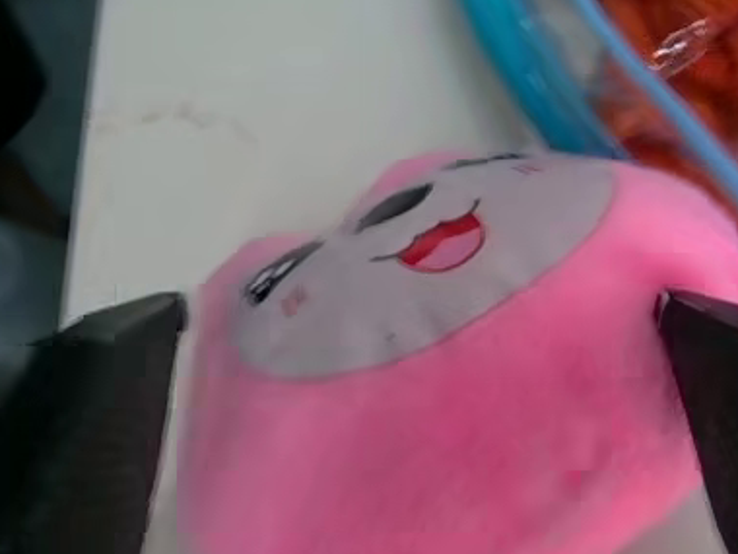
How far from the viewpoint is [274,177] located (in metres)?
0.204

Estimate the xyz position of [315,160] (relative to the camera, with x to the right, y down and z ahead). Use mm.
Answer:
(-14, -31, 204)

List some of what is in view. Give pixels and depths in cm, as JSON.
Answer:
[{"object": "plush", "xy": [451, 430], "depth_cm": 9.6}]

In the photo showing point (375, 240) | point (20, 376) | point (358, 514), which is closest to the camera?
point (20, 376)

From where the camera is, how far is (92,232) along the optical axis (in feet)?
0.677

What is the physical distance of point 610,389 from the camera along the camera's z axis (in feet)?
0.309

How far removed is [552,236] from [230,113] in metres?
0.143

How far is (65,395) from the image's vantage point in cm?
6.9

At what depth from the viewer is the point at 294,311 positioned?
111mm

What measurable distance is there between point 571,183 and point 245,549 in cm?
6.7

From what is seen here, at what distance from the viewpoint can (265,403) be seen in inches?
4.20

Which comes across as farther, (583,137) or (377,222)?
(583,137)

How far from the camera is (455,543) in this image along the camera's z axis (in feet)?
0.299

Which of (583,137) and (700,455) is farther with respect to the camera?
(583,137)

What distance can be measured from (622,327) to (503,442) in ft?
0.068

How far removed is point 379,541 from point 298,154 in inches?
5.29

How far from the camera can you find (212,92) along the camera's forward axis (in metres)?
0.229

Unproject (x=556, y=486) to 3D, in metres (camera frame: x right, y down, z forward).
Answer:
(0.022, 0.025, 0.092)
